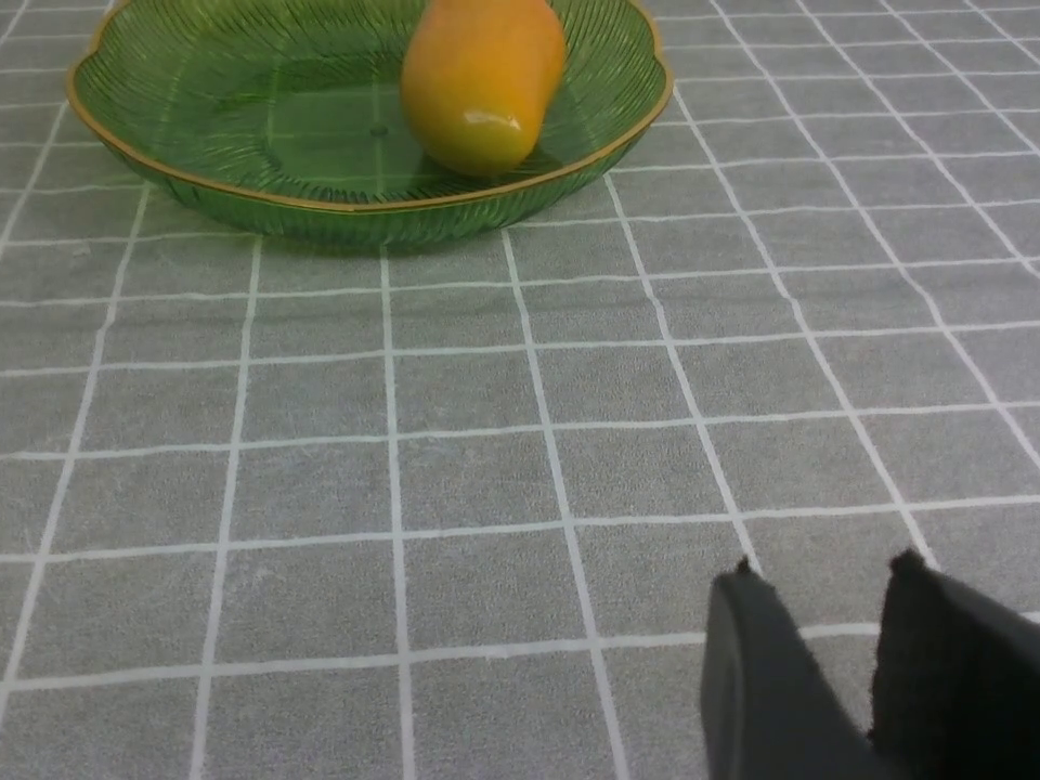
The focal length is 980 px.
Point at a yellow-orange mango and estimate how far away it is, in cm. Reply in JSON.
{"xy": [483, 57], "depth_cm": 37.3}
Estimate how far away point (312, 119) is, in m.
0.45
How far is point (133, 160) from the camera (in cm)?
35.4
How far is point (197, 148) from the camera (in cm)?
42.1
